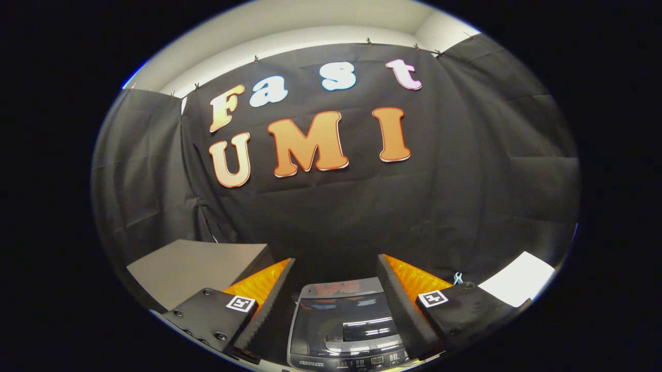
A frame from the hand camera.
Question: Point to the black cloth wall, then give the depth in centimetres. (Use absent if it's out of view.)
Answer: (362, 217), 88.3 centimeters

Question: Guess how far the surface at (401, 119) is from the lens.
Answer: The depth is 78.3 centimeters.

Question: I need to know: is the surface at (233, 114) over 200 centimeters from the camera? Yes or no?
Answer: No.

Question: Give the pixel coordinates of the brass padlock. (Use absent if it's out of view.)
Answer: absent

